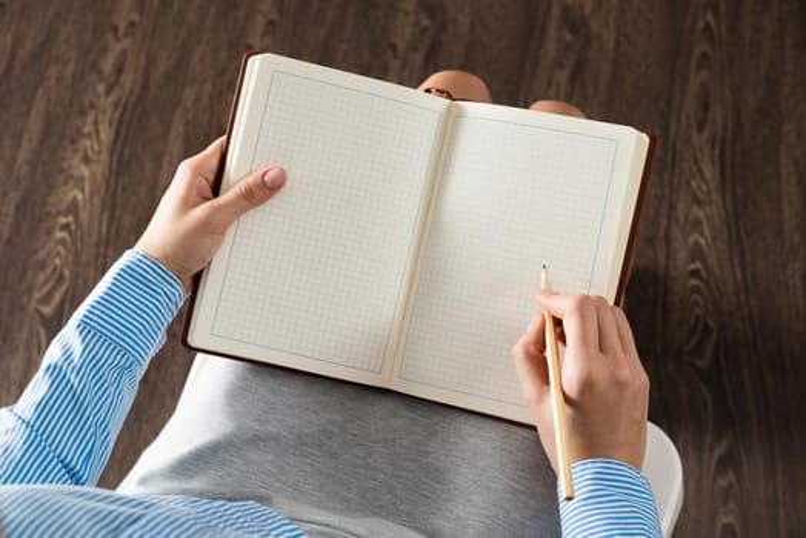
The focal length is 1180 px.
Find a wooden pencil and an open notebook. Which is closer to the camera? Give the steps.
Wooden pencil: at (556, 392), depth: about 76.0 cm
Open notebook: at (408, 234), depth: about 86.0 cm
Compare the depths: 76.0 < 86.0
Answer: wooden pencil
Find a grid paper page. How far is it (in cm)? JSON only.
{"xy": [329, 225], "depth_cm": 85.7}
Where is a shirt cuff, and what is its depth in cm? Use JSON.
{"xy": [134, 305], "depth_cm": 83.6}
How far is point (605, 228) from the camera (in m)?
0.841
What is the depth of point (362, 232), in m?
0.858
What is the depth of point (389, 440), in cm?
86.9
